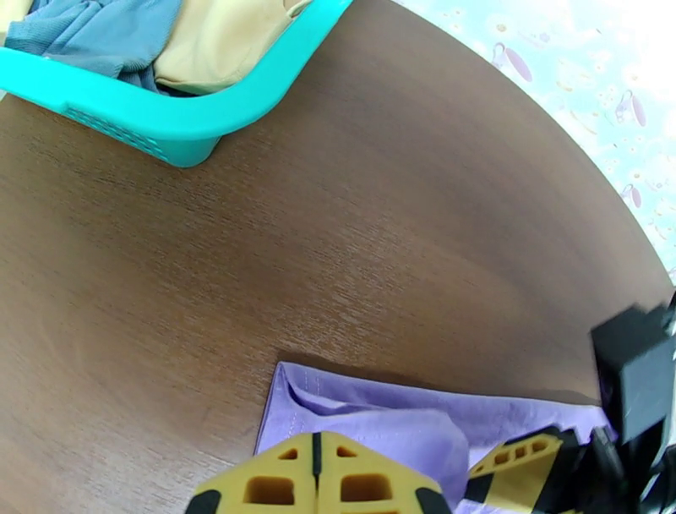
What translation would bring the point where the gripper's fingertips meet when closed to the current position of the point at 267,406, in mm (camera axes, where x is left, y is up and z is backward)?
(33, -25, -87)

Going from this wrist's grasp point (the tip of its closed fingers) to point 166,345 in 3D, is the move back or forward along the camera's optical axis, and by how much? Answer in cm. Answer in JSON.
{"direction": "forward", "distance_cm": 7.7}

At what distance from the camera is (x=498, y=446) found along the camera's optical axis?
0.175 m

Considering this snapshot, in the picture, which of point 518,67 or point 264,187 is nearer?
point 264,187

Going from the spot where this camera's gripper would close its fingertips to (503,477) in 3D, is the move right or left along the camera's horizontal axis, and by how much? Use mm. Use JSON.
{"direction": "right", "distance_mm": 95}

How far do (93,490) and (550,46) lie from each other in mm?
557

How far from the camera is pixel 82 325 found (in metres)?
0.154

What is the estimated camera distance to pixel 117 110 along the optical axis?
3.21 inches

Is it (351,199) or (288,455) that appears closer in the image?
(288,455)

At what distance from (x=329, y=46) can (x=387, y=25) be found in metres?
0.081

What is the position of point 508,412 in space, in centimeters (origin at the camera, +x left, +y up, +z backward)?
(-14.0, -11.0, -22.6)

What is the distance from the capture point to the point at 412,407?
202 mm

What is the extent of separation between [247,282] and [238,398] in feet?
0.203

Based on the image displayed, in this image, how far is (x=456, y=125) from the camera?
26.5 centimetres

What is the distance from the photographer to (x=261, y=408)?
0.176 metres

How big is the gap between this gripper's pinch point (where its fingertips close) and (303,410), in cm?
9.8

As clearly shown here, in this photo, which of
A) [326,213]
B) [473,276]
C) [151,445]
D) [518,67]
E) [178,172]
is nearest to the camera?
[151,445]

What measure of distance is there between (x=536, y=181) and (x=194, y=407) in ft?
1.100

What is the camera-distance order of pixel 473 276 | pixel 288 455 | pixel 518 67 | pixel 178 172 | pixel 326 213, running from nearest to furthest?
pixel 288 455 < pixel 178 172 < pixel 326 213 < pixel 473 276 < pixel 518 67

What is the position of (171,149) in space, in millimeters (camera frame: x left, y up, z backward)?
(73, 56, -152)

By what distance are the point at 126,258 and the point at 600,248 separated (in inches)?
17.81

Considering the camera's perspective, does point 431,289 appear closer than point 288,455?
No

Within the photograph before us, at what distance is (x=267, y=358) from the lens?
18.3cm

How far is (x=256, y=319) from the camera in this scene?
18.5 centimetres

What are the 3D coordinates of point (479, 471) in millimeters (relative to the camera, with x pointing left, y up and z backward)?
(-88, -116, -162)

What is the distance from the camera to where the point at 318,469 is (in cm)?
6.9

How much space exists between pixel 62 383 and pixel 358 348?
17.1 centimetres
